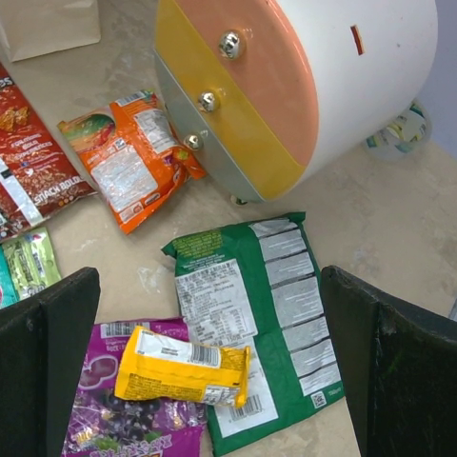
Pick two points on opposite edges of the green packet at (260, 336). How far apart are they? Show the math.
True size ~ 23.3 cm
Endpoints: (232, 224), (283, 427)
Apparent size = sqrt((283 - 232)**2 + (427 - 224)**2) = 209 px
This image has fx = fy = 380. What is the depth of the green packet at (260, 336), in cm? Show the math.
Depth = focal length * true size / apparent size = 380 * 23.3 / 209 = 42.4 cm
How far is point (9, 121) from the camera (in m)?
0.443
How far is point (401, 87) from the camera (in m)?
0.340
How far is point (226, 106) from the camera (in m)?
0.357
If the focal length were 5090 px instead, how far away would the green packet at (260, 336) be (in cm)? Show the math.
Depth = focal length * true size / apparent size = 5090 * 23.3 / 209 = 567.4 cm
